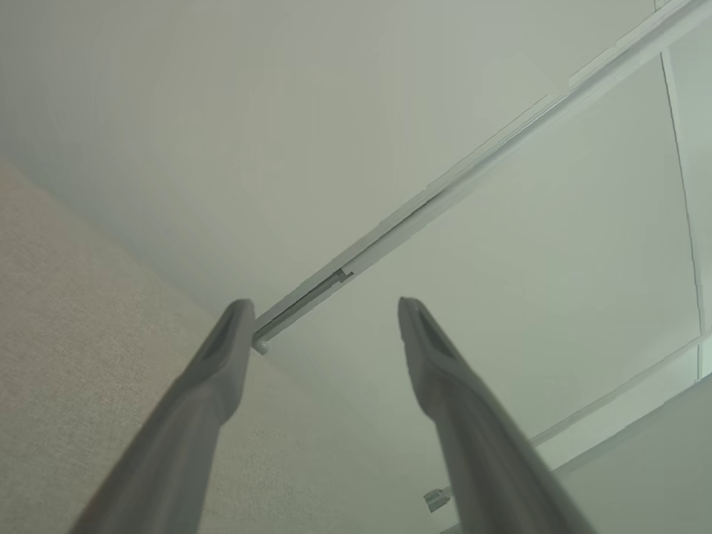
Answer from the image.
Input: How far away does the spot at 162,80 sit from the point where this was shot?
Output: 21.0 inches
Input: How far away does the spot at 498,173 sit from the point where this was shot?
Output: 30.5 inches
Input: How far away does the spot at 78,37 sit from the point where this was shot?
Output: 18.9 inches
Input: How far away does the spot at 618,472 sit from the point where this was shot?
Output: 46.2 inches
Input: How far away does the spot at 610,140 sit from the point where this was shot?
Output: 31.7 inches
